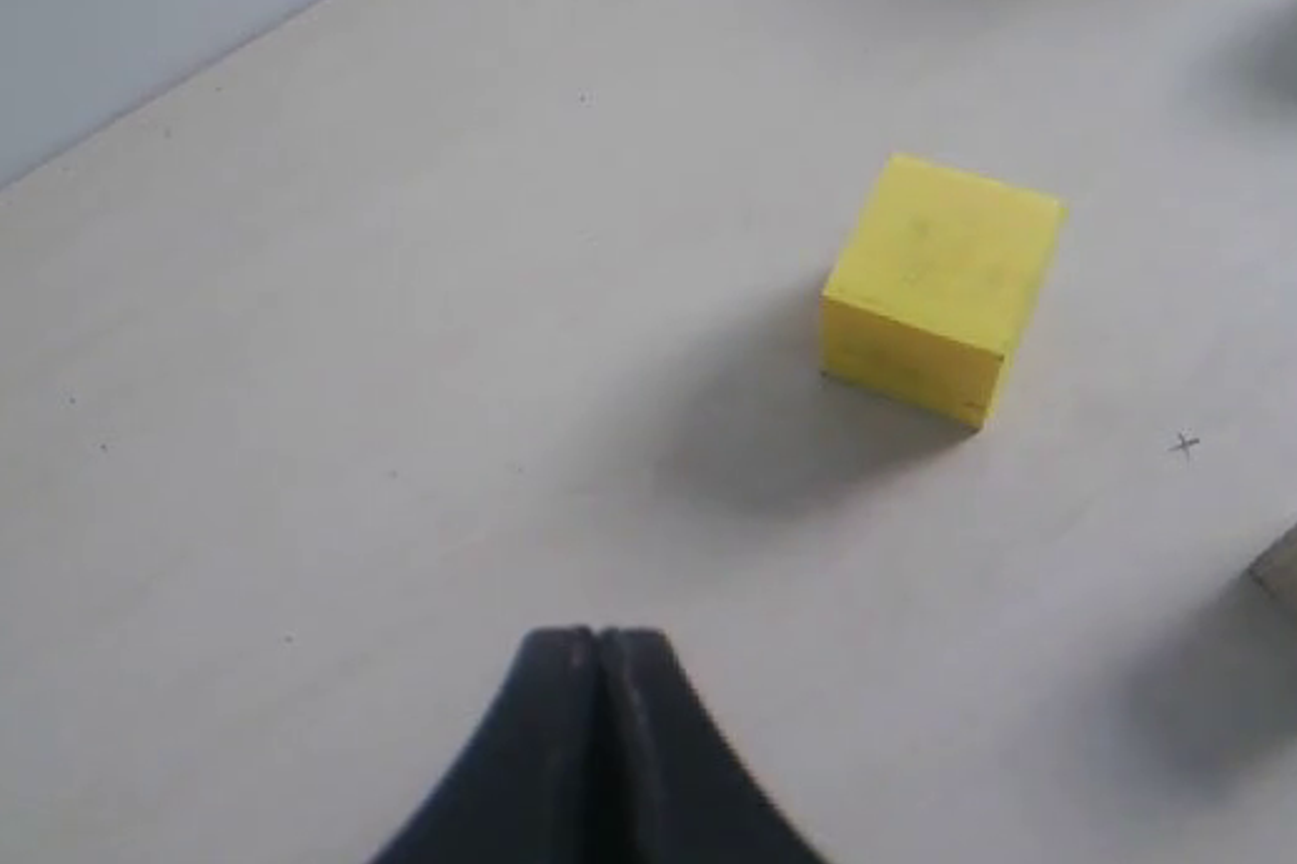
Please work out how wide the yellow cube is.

around 0.060 meters

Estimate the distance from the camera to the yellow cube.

around 0.390 meters

